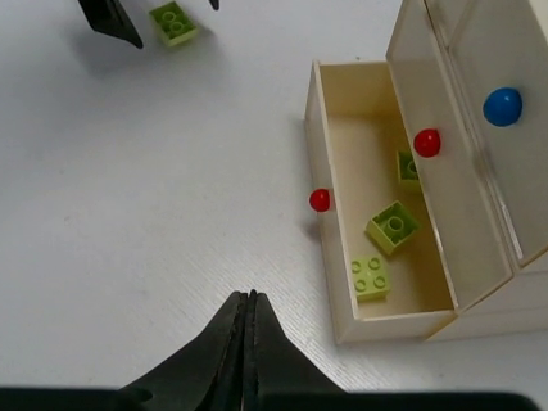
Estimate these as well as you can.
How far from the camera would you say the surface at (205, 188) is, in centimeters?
Somewhere near 45.8 cm.
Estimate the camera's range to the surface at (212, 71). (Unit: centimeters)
I'd say 52.3 cm.
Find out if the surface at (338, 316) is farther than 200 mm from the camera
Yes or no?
Yes
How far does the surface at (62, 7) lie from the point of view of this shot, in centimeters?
55.9 cm.
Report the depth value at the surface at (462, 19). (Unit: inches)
Roughly 12.1 in from the viewpoint.
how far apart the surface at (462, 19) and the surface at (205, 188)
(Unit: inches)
Looks like 9.8 in.
